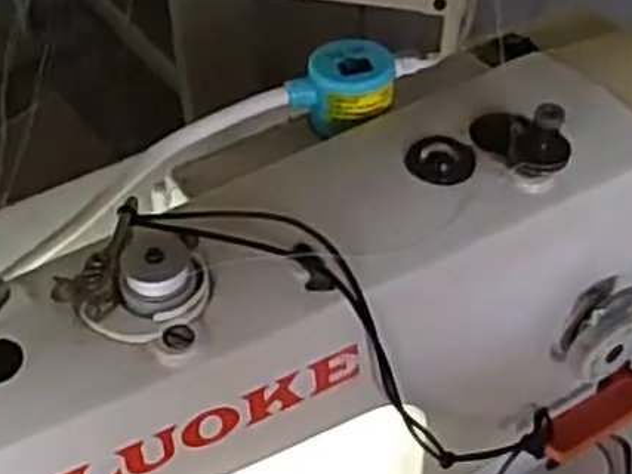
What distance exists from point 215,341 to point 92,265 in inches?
2.08

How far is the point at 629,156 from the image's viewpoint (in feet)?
1.44

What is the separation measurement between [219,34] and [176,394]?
111.2 centimetres

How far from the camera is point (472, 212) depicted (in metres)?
0.41

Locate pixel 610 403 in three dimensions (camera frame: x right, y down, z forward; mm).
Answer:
(159, 90, 527)

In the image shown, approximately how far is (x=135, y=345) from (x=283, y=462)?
0.23m

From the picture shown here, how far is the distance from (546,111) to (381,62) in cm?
9.6

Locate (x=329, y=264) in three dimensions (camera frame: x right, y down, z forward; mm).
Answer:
(5, 11, 382)

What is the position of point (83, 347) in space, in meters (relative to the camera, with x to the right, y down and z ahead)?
(-0.085, 0.040, 0.350)

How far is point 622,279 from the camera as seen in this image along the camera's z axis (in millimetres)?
473

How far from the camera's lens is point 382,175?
42.4 cm

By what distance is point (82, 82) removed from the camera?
6.735ft

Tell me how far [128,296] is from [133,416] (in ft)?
0.15

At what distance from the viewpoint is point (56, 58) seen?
2057 millimetres

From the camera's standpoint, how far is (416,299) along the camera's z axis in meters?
0.39

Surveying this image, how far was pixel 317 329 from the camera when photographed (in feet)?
1.24

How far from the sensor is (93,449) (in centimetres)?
34.2
